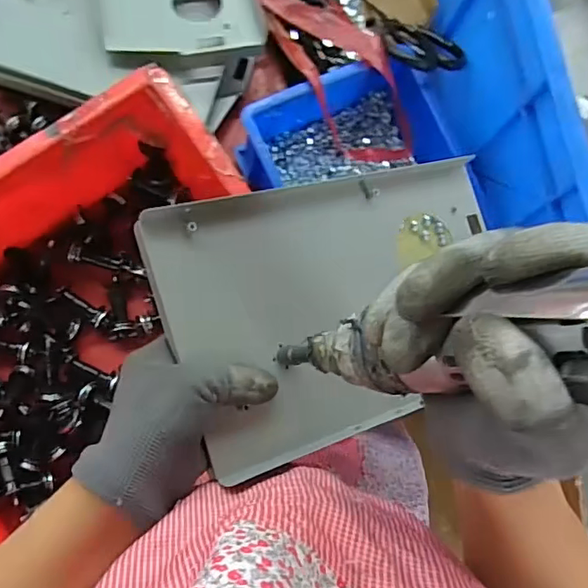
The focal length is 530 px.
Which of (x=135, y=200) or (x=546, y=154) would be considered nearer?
(x=546, y=154)

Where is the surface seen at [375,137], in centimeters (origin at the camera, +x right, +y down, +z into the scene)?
(8.8, -17.2, 64.0)

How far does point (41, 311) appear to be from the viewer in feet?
1.766

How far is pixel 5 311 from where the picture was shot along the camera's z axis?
526mm

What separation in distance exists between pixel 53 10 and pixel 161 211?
1.345 feet

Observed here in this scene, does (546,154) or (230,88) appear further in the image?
(230,88)

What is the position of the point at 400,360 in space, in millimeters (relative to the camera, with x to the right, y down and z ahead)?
(39, 27, 203)

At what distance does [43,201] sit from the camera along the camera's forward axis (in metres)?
0.511

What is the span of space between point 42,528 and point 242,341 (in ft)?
0.512

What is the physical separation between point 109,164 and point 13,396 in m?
0.257

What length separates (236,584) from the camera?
0.146 meters

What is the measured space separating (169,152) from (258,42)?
6.19 inches

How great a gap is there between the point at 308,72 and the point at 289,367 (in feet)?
1.110

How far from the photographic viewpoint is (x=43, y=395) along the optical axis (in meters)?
0.522

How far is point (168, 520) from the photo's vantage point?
0.867ft

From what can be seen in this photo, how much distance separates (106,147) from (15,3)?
0.215 m

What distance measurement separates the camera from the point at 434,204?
427 millimetres

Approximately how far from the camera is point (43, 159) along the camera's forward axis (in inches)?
18.21

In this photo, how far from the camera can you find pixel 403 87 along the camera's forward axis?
1.948ft

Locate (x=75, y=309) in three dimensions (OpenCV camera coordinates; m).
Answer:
(-0.239, 0.020, 0.552)
